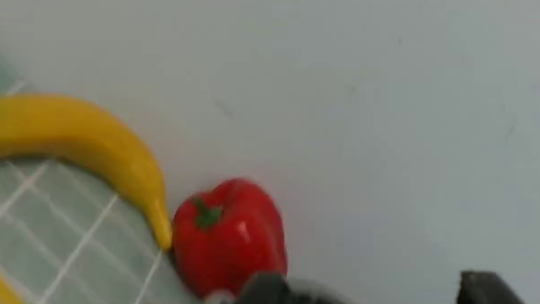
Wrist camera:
**Question:** Depth estimate for the surface at (506,292), please.
**Answer:** 10.2 cm.

**Question:** Need depth of the surface at (271,169) from the camera.
**Answer:** 59.4 cm.

**Question:** Does the surface at (215,172) lie beyond 100 cm of the camera?
**Answer:** No.

**Question:** What's the 3D distance the surface at (215,172) to the surface at (117,226)?
**Answer:** 8.5 cm.

**Question:** What is the direct line distance between the surface at (271,169) and the surface at (102,159)?
**Answer:** 11.8 cm.

